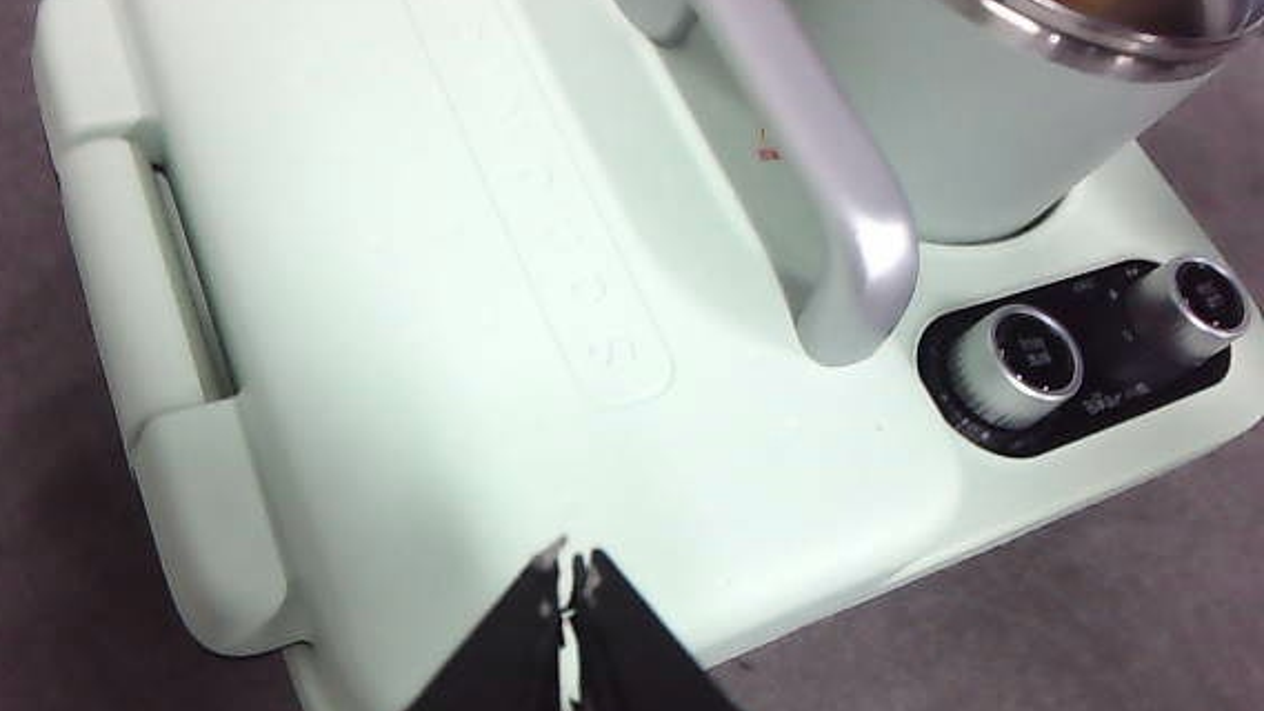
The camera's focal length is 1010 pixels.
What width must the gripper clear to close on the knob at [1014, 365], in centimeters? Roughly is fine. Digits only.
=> 4
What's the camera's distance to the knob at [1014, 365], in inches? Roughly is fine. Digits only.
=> 12
